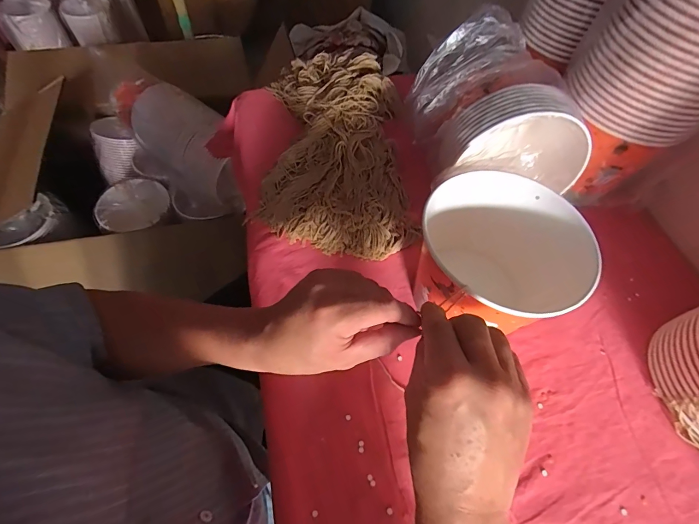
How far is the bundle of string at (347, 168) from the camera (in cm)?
53.7
